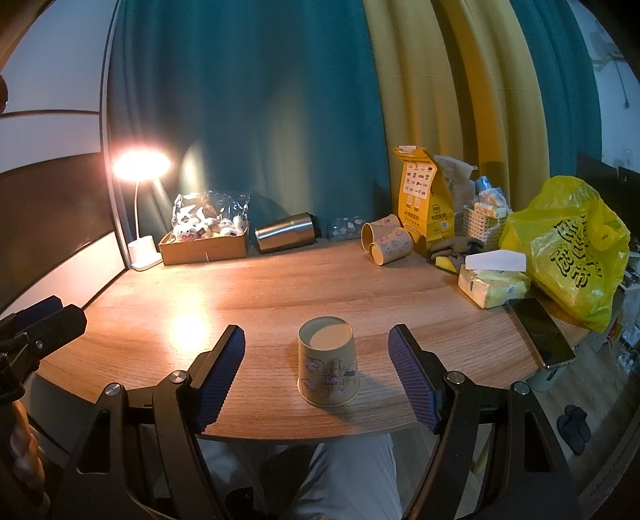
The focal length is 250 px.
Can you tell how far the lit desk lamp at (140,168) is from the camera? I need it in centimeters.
Approximately 51 centimeters.
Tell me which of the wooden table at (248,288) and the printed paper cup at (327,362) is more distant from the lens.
I'd go with the wooden table.
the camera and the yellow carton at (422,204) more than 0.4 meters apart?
yes
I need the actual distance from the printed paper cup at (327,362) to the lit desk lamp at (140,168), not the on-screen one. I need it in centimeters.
~68 centimeters
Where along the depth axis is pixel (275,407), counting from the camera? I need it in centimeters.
It's about 23 centimeters away.
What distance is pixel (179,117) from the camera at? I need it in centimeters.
53 centimeters or so.
